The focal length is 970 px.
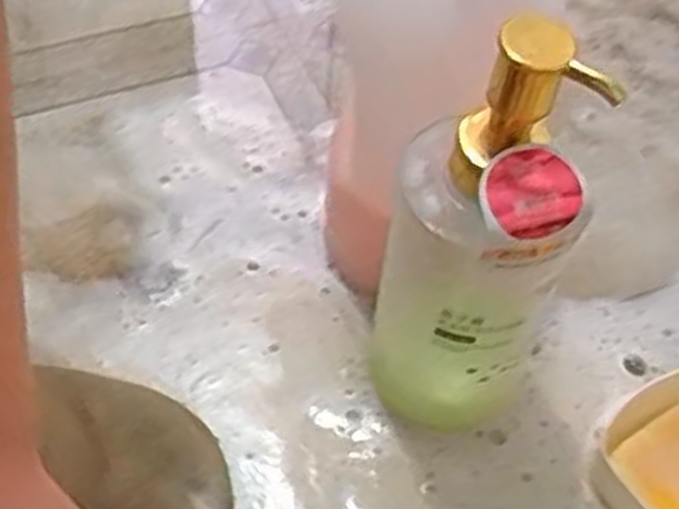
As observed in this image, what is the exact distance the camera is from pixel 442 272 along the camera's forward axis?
14.49 inches

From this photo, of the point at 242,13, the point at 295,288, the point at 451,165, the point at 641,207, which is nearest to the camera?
the point at 451,165

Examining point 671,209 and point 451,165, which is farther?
point 671,209

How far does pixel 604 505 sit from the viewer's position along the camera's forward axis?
433mm

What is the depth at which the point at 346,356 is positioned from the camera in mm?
476

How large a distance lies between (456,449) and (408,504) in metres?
0.04

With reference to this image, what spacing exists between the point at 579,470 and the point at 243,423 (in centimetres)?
15.9

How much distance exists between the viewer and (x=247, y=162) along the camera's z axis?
55.5cm

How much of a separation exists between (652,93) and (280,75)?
242 mm

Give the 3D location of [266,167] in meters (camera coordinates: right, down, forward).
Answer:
(-0.041, -0.049, 0.553)

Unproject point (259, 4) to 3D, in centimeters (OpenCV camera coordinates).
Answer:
(-5.2, -16.4, 64.8)

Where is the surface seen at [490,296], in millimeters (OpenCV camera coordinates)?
(58, 16, 367)

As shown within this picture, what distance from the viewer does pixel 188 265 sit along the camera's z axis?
0.51 meters

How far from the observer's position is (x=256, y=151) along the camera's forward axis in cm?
56.2

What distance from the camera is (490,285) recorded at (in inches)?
14.23

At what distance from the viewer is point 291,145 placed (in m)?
0.57

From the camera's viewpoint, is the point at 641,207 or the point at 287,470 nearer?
the point at 287,470

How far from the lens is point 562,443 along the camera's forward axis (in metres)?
0.46

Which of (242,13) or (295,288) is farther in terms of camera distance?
(242,13)

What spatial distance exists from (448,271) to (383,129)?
0.07 meters

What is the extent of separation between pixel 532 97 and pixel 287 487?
0.697 feet

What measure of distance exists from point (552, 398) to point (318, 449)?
0.12 m

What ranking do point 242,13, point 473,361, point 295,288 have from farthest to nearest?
point 242,13
point 295,288
point 473,361
